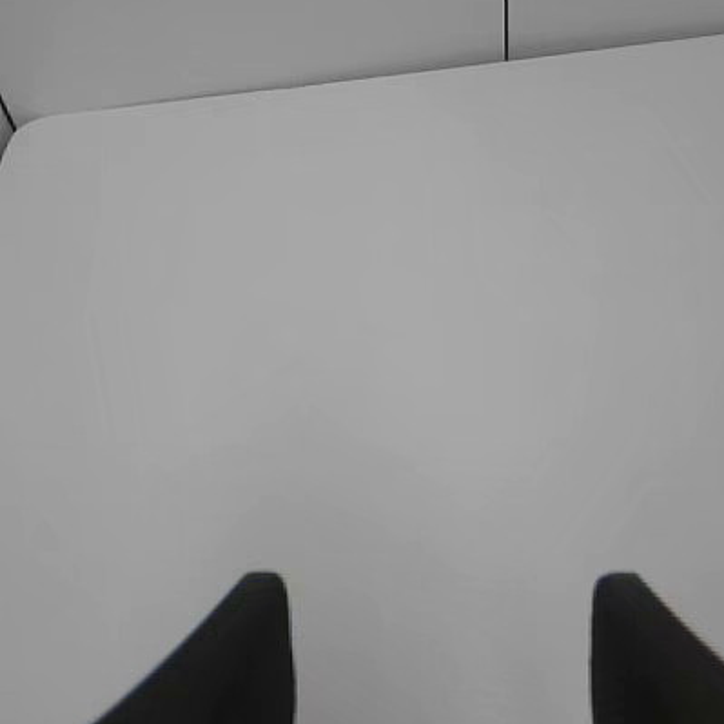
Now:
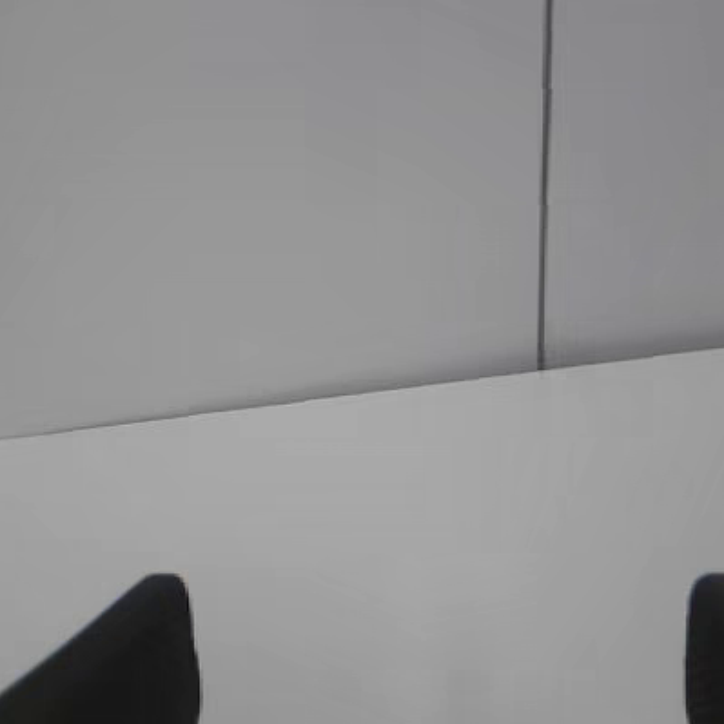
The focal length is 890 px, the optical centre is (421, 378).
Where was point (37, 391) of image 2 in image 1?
[145, 66]
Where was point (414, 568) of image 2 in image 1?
[406, 172]
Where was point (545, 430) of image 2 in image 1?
[500, 94]
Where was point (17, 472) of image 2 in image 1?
[140, 121]
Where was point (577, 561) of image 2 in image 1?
[509, 167]
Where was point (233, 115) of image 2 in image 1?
out of view
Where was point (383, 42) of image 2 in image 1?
out of view
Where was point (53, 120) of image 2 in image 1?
out of view
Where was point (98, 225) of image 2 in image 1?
out of view
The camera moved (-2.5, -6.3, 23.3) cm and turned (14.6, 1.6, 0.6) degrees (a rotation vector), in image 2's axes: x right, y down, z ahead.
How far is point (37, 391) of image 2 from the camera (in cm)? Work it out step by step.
In image 1: (145, 66)
Lens distortion: small
With the camera's turn undone = (145, 66) rotated by (-14.6, -1.6, -0.6) degrees = (131, 306)
Shift in x = 131 - 37 = 94 px
Pixels from centre = 131 - 421 = -290 px
Depth = (focal length · move right - pixels from centre · move ahead) / shift = (890 · (-2.5) - (-290) · 23.3) / 94 = (-2225 - (-6757)) / 94 = 4532 / 94 = 48.2 cm
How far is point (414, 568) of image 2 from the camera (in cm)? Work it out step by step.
In image 1: (406, 172)
Lens distortion: small
With the camera's turn undone = (406, 172) rotated by (-14.6, -1.6, -0.6) degrees = (381, 403)
Shift in y = 403 - 568 = -165 px
Pixels from centre = 403 - 378 = 25 px
Depth = (focal length · move down - pixels from centre · move ahead) / shift = (890 · (-6.3) - 25 · 23.3) / (-165) = (-5607 - 582.5) / (-165) = -6189.5 / (-165) = 37.5 cm
